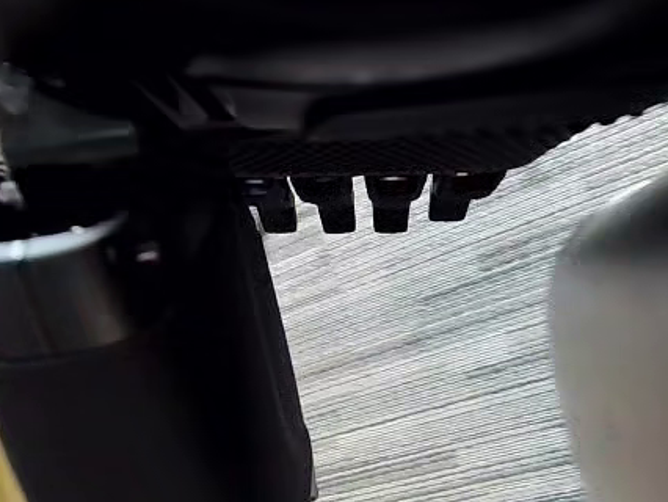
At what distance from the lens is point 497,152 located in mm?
67

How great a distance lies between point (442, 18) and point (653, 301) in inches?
4.41

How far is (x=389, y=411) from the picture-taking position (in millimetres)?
593

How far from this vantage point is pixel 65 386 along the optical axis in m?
0.047

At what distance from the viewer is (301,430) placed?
76 millimetres

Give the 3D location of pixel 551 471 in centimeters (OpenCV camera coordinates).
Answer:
(24.9, 25.3, 52.0)

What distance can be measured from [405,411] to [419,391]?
0.032 m

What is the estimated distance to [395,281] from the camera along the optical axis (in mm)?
614

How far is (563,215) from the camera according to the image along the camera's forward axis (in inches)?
21.97

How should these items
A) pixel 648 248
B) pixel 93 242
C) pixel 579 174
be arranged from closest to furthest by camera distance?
pixel 93 242, pixel 648 248, pixel 579 174

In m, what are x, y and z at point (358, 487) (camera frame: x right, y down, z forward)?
(0.032, 0.308, 0.593)

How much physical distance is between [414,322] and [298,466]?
54.4 cm

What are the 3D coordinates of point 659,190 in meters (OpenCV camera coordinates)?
(0.089, -0.016, 0.132)

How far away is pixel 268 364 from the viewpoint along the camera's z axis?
6.3cm

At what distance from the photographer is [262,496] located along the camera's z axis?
59 mm

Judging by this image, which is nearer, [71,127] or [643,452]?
[71,127]

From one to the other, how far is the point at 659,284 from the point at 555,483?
501 mm

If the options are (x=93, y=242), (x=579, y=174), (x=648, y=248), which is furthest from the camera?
(x=579, y=174)

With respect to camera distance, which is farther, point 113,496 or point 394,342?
point 394,342

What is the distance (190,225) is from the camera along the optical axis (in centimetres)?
5.1

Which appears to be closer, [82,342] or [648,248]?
[82,342]

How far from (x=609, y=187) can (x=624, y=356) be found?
488mm

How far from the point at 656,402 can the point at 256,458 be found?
11.6 centimetres
